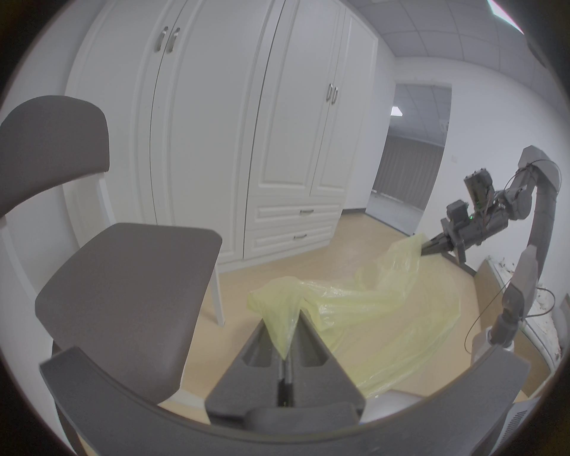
From the camera's viewpoint, is pixel 181,223 closer in than pixel 308,128?
A: Yes
B: No
Answer:
A
What is the direct line distance between pixel 235,177 and pixel 286,257?
A: 138.5 cm
B: 66.3 cm
Answer:
B
Which lies at a shorter distance from the camera: pixel 286,257 or pixel 177,203?
A: pixel 177,203
B: pixel 286,257
Answer:
A
How much distance lies between pixel 181,223 and pixel 253,103, point to point?
A: 27.8 cm
B: 57.9 cm
C: 120.2 cm
D: 13.4 cm
Answer:
B
What depth does the camera see pixel 235,177 at?
A: 62.3 cm
B: 28.4 cm
Answer:
A
